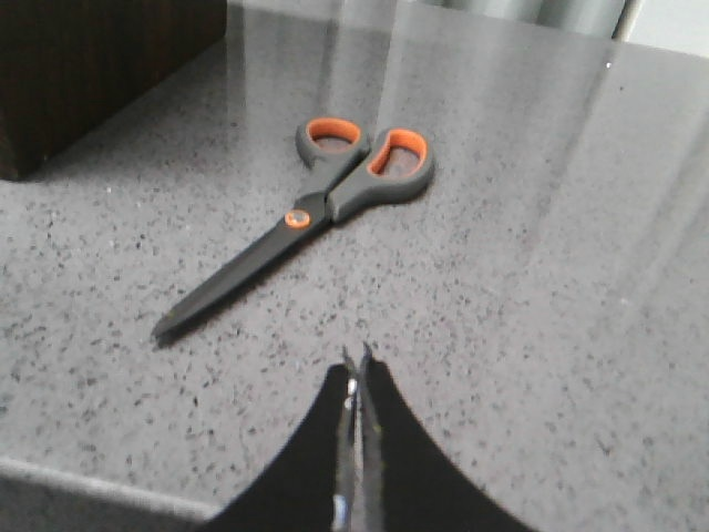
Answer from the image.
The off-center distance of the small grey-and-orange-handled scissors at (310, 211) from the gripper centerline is 1.9 centimetres left.
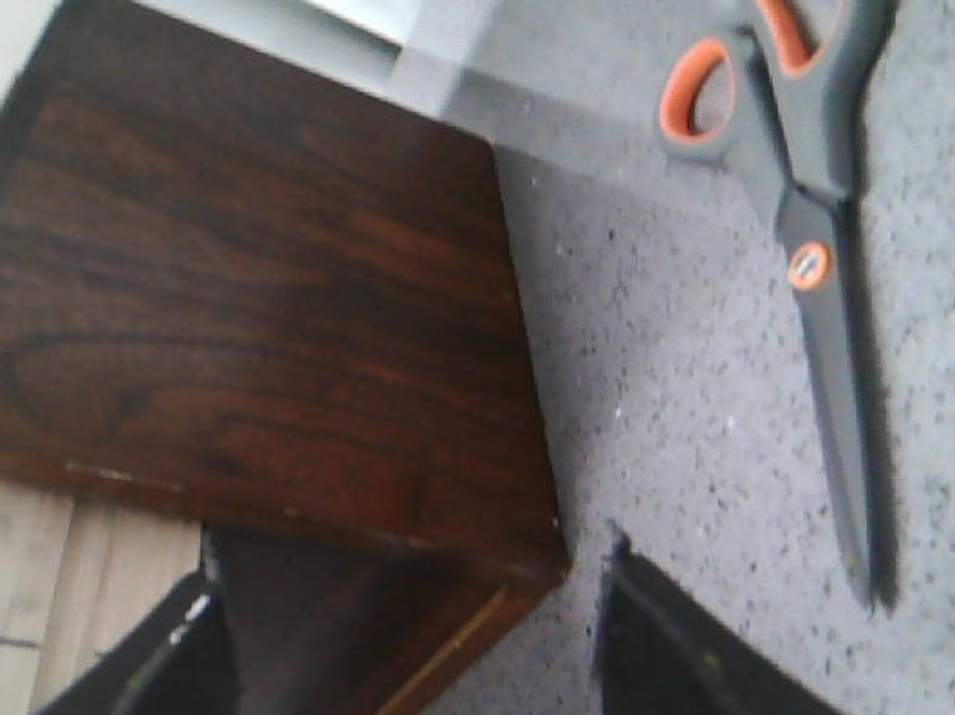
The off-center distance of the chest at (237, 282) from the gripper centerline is 5.5 centimetres left.
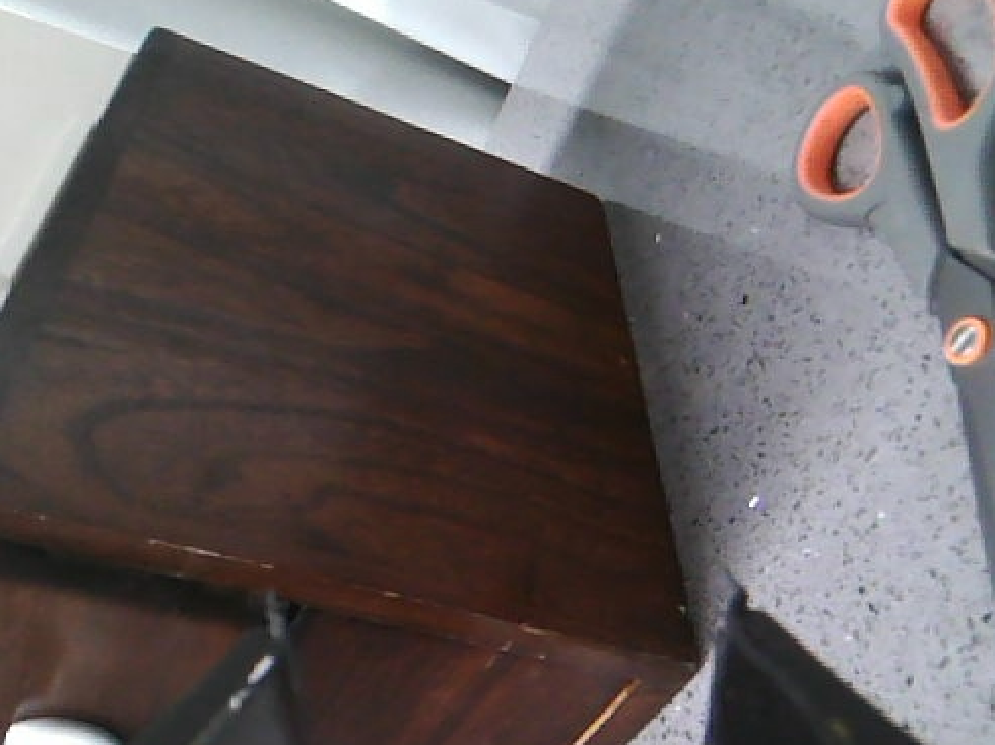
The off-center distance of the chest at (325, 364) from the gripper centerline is 4.9 centimetres left.
